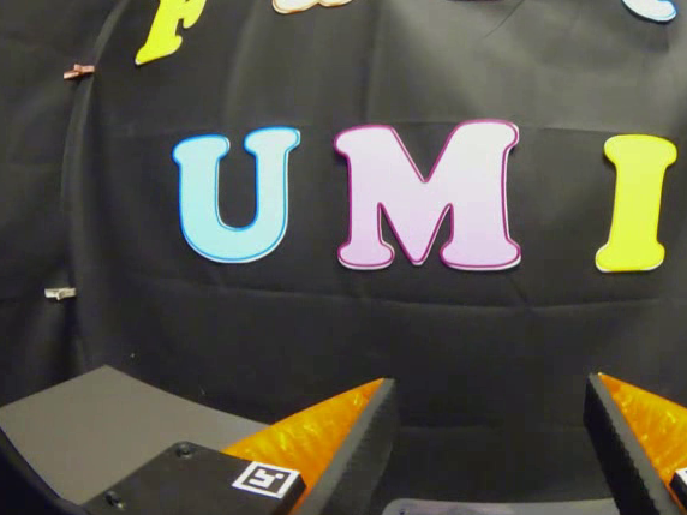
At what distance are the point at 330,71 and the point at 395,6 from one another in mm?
207

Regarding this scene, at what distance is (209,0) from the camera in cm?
80.1

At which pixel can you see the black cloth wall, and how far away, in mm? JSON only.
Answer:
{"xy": [438, 343], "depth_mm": 718}

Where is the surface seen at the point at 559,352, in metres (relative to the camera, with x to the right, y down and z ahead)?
(0.389, 0.217, 0.642)

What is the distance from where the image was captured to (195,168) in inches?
33.39

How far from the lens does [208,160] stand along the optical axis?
83.3 centimetres

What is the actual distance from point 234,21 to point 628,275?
1.10 meters

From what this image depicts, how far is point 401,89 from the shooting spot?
0.68m

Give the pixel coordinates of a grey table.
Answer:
(77, 427)

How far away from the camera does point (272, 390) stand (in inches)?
34.21

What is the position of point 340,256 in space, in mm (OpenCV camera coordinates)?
(-7, -2, 760)

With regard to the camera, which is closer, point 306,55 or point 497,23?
point 497,23

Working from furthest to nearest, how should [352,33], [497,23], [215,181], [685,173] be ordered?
[215,181] → [352,33] → [497,23] → [685,173]

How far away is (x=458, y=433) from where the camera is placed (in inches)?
28.87

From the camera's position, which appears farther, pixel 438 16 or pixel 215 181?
pixel 215 181

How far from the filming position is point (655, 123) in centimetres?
51.4

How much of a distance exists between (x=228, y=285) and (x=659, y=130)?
96.0 centimetres

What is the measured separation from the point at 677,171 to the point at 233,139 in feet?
2.99

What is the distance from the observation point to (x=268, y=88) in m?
0.77
